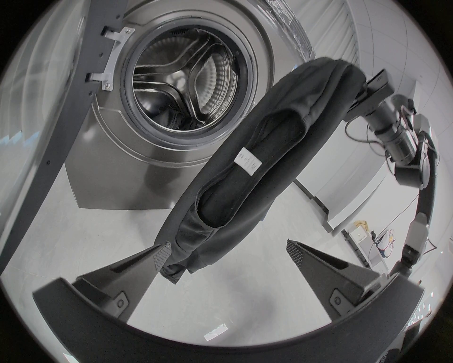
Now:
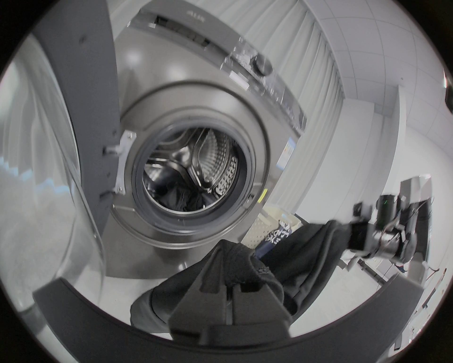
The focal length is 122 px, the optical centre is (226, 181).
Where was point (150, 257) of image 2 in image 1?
[137, 180]
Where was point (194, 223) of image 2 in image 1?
[185, 138]
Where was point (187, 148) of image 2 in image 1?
[183, 73]
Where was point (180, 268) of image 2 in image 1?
[170, 197]
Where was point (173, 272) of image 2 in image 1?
[162, 202]
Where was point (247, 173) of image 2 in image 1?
[248, 86]
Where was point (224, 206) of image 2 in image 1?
[220, 125]
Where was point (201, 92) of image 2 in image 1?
out of view
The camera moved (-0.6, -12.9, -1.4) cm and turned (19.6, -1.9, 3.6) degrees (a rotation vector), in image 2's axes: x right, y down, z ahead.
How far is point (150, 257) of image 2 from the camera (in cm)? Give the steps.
Match in image 1: (137, 180)
Lens distortion: too large to triangulate
Depth by eye ≈ 31.1 cm
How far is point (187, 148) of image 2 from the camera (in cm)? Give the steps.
Match in image 1: (183, 73)
Lens distortion: too large to triangulate
Depth by eye ≈ 51.3 cm
